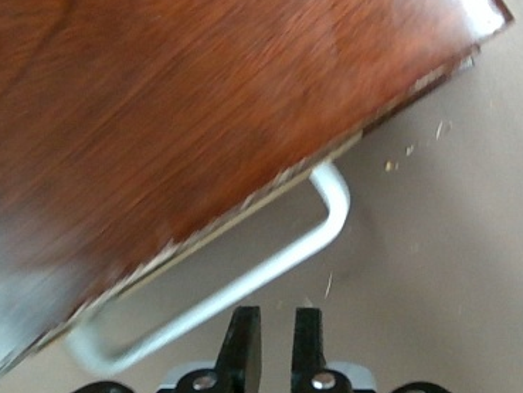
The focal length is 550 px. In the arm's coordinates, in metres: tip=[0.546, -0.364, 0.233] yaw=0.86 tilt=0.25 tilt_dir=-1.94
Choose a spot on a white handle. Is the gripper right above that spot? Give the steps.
White handle: pixel (329, 185)
Where the gripper would land: (330, 239)
Gap right in the image: about 0.000 m
Gap up in the image: about 0.026 m
Image right, in the arm's axes = (cos(yaw), sin(yaw)) = (cos(0.86), sin(0.86)) = (0.652, 0.758)
Image up, in the arm's axes = (-sin(yaw), cos(yaw)) = (-0.758, 0.652)
Move = gap right * image right + gap up * image up = 0.000 * (0.652, 0.758) + 0.026 * (-0.758, 0.652) = (-0.020, 0.017) m
Goal = tip + move = (0.546, -0.364) + (-0.020, 0.017) = (0.526, -0.347) m
Distance to move = sqrt((-0.020)^2 + 0.017^2) = 0.026 m
Lined up (within 0.02 m)? 0.026 >= 0.02, so no
